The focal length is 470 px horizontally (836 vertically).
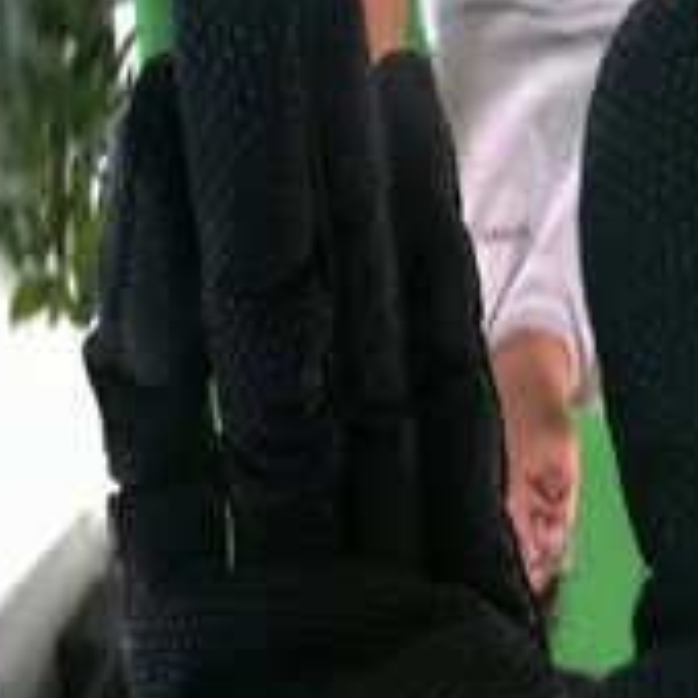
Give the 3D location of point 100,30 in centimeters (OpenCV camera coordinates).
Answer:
(-130.6, -94.1, 238.7)

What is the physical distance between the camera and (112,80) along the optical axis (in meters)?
2.461

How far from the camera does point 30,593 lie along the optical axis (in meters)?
2.395

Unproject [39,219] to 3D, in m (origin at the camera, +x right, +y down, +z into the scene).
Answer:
(-1.639, -0.385, 2.391)

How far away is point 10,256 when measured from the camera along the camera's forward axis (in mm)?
2361

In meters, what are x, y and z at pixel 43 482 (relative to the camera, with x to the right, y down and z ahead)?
(-1.709, 0.419, 2.528)

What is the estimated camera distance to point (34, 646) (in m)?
2.396

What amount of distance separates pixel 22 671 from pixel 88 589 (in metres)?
0.498

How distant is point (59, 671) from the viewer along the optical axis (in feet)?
8.357

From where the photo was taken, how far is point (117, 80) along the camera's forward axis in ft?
8.097

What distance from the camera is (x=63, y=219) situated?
2455mm

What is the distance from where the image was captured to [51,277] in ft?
8.004

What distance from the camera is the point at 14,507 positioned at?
92.57 inches

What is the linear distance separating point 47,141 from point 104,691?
64.43 inches
